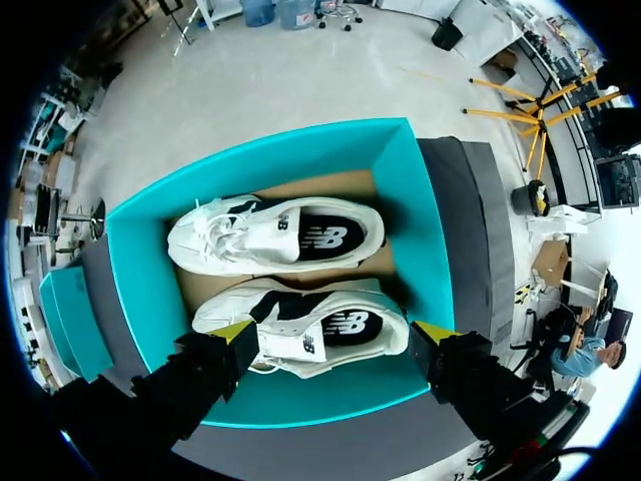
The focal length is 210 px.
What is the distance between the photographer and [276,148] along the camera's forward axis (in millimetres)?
176

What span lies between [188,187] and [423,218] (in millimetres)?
251

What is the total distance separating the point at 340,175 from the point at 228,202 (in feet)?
0.527

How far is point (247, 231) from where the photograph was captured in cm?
20.2

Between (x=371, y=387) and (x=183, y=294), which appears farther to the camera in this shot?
(x=183, y=294)

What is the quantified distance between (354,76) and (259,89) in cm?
61.8

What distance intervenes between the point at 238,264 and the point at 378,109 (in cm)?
127.8

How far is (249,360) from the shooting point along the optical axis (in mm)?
90

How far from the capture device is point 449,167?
1.056ft

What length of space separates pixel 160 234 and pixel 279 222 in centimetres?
22.8

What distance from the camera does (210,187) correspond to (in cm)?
21.4

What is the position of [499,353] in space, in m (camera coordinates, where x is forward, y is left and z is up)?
(0.355, -0.413, -0.266)

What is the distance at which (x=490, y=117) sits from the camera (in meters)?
1.143

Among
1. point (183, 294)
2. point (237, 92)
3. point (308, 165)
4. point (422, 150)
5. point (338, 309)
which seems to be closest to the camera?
point (338, 309)

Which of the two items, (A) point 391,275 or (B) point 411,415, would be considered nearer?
(A) point 391,275

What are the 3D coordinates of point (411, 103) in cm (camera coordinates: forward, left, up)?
(108.6, -50.5, 94.2)

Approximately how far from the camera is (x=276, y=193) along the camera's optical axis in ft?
0.952

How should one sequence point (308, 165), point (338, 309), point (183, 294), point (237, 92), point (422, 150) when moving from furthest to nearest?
point (237, 92) → point (422, 150) → point (183, 294) → point (308, 165) → point (338, 309)

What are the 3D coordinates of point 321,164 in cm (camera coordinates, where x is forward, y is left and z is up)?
(25.0, 1.7, 10.3)

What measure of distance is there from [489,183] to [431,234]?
294mm

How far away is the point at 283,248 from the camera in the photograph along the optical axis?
19.6cm

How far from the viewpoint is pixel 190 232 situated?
0.217 metres
